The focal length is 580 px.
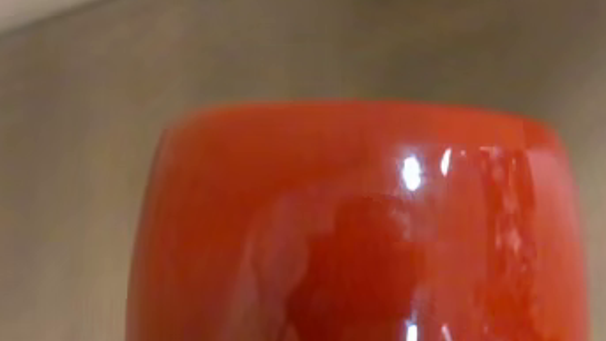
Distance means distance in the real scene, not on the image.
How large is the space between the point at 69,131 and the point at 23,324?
0.306ft

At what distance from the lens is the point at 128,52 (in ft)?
0.934

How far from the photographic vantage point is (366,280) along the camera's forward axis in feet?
0.204

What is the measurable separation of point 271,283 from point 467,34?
0.187 meters

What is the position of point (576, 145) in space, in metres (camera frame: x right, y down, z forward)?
(0.098, -0.009, 0.199)

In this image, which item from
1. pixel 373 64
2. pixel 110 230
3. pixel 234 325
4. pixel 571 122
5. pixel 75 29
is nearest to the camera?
pixel 234 325

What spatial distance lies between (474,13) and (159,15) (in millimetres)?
146

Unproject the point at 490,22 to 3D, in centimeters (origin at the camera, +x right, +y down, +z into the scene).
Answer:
(7.3, -5.8, 22.3)

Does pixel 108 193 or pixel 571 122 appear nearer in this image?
pixel 571 122

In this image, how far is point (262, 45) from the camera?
0.850 ft

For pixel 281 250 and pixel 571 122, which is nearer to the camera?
pixel 281 250

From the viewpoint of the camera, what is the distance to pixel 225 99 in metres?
0.259

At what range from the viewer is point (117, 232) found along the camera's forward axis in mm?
264

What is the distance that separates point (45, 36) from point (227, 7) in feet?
0.338

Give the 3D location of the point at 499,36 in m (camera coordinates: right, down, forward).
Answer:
(0.076, -0.052, 0.220)

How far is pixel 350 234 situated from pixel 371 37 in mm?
189

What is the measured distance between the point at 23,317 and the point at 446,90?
0.714 feet

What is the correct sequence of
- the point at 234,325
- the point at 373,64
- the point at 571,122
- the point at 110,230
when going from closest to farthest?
the point at 234,325
the point at 571,122
the point at 373,64
the point at 110,230

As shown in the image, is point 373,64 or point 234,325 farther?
point 373,64

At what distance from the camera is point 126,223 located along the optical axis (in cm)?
26.3

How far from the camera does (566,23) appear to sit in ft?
0.693

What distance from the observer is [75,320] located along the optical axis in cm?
26.2

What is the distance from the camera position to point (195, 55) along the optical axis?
0.888 feet
